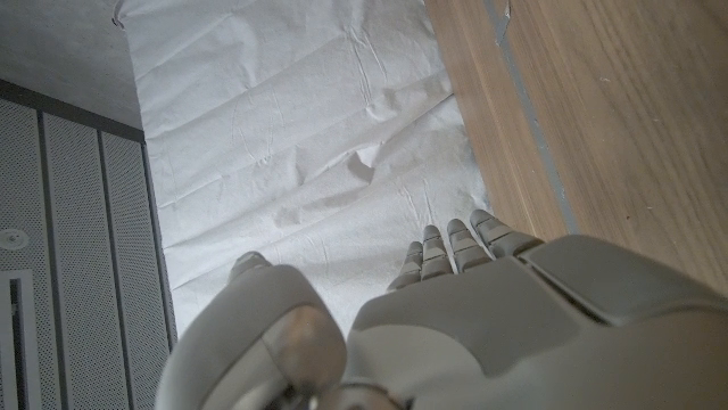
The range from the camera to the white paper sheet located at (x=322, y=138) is 0.652 metres.
